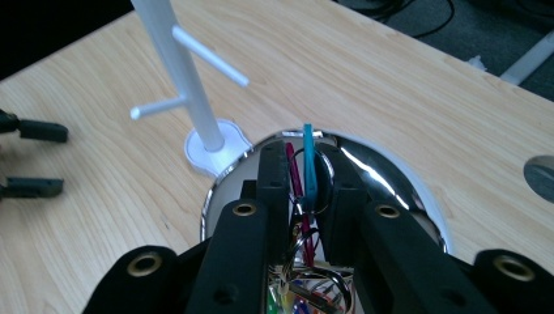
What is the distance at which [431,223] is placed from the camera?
107 millimetres

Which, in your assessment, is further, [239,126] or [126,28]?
[126,28]

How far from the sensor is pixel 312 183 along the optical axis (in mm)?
98

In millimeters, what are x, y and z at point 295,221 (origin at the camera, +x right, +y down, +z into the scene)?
(7, 21, 95)

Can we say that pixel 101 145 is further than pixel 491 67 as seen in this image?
No

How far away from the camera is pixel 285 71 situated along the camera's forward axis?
337 millimetres

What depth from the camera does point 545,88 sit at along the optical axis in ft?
3.56

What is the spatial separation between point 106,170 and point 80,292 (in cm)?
11.4

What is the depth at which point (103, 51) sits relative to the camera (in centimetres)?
39.0

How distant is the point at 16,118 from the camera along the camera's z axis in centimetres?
27.8

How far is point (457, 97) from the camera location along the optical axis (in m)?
0.29

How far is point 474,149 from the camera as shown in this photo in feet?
0.86

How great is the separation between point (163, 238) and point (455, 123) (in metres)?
0.30

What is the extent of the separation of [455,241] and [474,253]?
1.5 centimetres

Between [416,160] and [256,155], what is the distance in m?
0.17

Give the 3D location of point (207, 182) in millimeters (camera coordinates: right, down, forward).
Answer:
(-65, 23, 270)

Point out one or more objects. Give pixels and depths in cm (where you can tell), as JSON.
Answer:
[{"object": "bowl", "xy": [386, 173], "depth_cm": 12.6}, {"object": "red tag", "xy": [293, 172]}, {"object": "teal tag", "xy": [310, 168], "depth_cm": 10.1}]

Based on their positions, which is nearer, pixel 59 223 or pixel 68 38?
pixel 59 223
